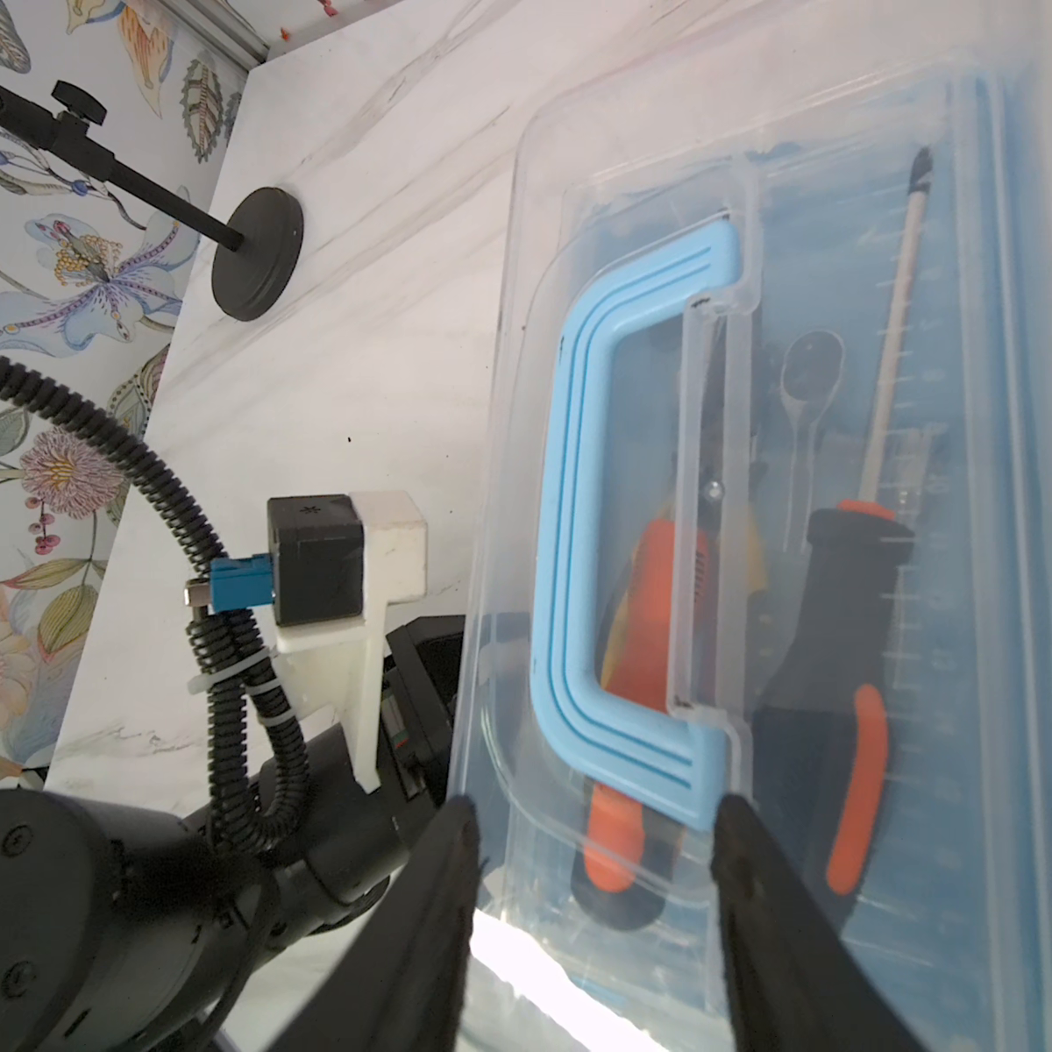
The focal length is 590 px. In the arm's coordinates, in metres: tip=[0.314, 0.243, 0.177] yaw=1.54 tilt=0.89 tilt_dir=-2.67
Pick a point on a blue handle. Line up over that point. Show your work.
Blue handle: pixel (650, 754)
Where the gripper would land: (678, 792)
Offset right in the image ≈ -0.007 m
Offset up in the image ≈ 0.007 m
Image right, in the arm's axes = (cos(yaw), sin(yaw)) = (cos(1.54), sin(1.54)) = (0.031, 1.000)
Image up, in the arm's axes = (-sin(yaw), cos(yaw)) = (-1.000, 0.031)
Move = offset right × image right + offset up × image up = -0.007 × (0.031, 1.000) + 0.007 × (-1.000, 0.031) = (-0.007, -0.007) m
Goal = tip + move = (0.314, 0.243) + (-0.007, -0.007) = (0.307, 0.236) m
Distance to move = √((-0.007)² + (-0.007)²) = 0.010 m
Lined up already (within 0.02 m)? 0.010 < 0.02, so yes
